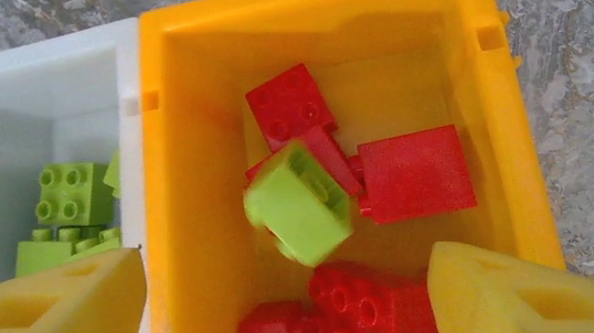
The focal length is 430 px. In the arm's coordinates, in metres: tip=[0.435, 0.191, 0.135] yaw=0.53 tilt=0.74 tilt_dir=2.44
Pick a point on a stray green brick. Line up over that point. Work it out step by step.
Stray green brick: pixel (300, 204)
Where the gripper would land: (332, 246)
Error right in the picture ≈ -0.009 m
Error up in the picture ≈ 0.014 m
Picture right, in the arm's axes = (cos(yaw), sin(yaw)) = (cos(0.53), sin(0.53)) = (0.863, 0.506)
Picture up, in the arm's axes = (-sin(yaw), cos(yaw)) = (-0.506, 0.863)
Move = error right × picture right + error up × picture up = -0.009 × (0.863, 0.506) + 0.014 × (-0.506, 0.863) = (-0.015, 0.008) m
Target = tip + move = (0.435, 0.191) + (-0.015, 0.008) = (0.420, 0.199) m
Length of the move = √((-0.015)² + 0.008²) = 0.017 m
Lined up to begin with (within 0.02 m)? 0.017 < 0.02, so yes
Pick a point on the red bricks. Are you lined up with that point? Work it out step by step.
Red bricks: pixel (416, 172)
Where the gripper would land: (332, 246)
Error right in the picture ≈ 0.029 m
Error up in the picture ≈ 0.025 m
Picture right, in the arm's axes = (cos(yaw), sin(yaw)) = (cos(0.53), sin(0.53)) = (0.863, 0.506)
Picture up, in the arm's axes = (-sin(yaw), cos(yaw)) = (-0.506, 0.863)
Move = error right × picture right + error up × picture up = 0.029 × (0.863, 0.506) + 0.025 × (-0.506, 0.863) = (0.012, 0.036) m
Target = tip + move = (0.435, 0.191) + (0.012, 0.036) = (0.447, 0.227) m
Length of the move = √(0.012² + 0.036²) = 0.038 m
Lined up (within 0.02 m)? 0.038 ≥ 0.02, so no
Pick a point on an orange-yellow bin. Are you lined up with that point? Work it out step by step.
Orange-yellow bin: pixel (303, 3)
Where the gripper would land: (332, 246)
Error right in the picture ≈ -0.003 m
Error up in the picture ≈ 0.080 m
Picture right, in the arm's axes = (cos(yaw), sin(yaw)) = (cos(0.53), sin(0.53)) = (0.863, 0.506)
Picture up, in the arm's axes = (-sin(yaw), cos(yaw)) = (-0.506, 0.863)
Move = error right × picture right + error up × picture up = -0.003 × (0.863, 0.506) + 0.080 × (-0.506, 0.863) = (-0.043, 0.068) m
Target = tip + move = (0.435, 0.191) + (-0.043, 0.068) = (0.392, 0.259) m
Length of the move = √((-0.043)² + 0.068²) = 0.080 m
Lined up (within 0.02 m)? 0.080 ≥ 0.02, so no
